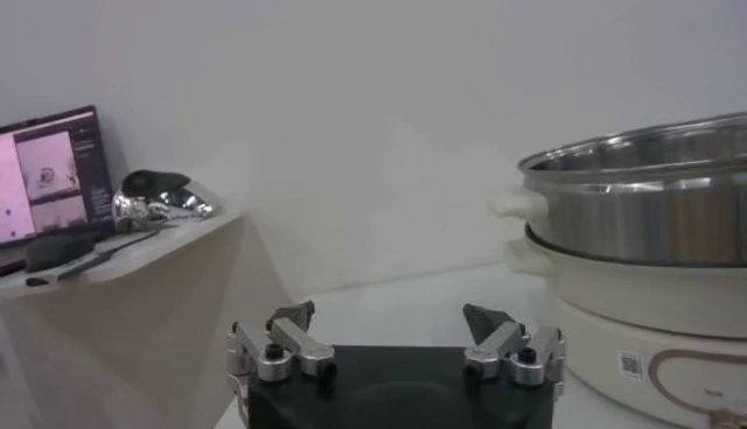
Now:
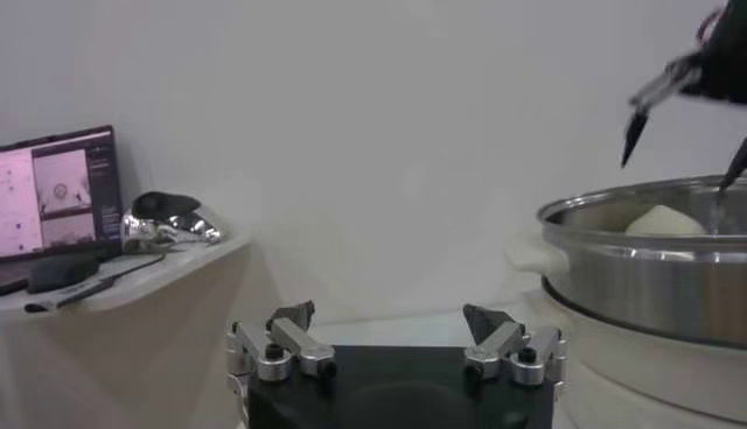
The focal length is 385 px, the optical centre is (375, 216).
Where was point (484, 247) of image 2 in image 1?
[473, 208]
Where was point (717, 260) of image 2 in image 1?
[683, 187]
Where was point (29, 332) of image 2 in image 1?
[30, 318]
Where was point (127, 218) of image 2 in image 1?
[118, 199]
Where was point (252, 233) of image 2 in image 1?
[244, 207]
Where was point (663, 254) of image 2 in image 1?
[635, 187]
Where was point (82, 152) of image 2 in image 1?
[65, 134]
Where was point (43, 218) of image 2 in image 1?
[33, 203]
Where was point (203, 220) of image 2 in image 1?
[194, 196]
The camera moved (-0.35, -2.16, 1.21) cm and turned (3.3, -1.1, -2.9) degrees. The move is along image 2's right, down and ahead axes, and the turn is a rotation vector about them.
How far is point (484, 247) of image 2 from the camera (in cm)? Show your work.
In image 1: (473, 208)
Lens distortion: small
Corrected for the turn = (473, 208) rotated by (-3.3, 1.1, 2.9) degrees = (481, 235)
Disparity in y = 235 - 247 = -12 px
Pixels from centre = 235 - 216 = 19 px
Depth = (focal length × move down - pixels from centre × move ahead) / disparity = (385 × (-2.16) - 19 × 1.21) / (-12) = (-831.6 - 22.99) / (-12) = -854.59 / (-12) = 71.2 cm
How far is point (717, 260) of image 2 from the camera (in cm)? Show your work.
In image 1: (683, 187)
Lens distortion: small
Corrected for the turn = (683, 187) rotated by (-3.3, 1.1, 2.9) degrees = (695, 225)
Disparity in y = 225 - 260 = -35 px
Pixels from centre = 225 - 216 = 9 px
Depth = (focal length × move down - pixels from centre × move ahead) / disparity = (385 × (-2.16) - 9 × 1.21) / (-35) = (-831.6 - 10.89) / (-35) = -842.49 / (-35) = 24.1 cm
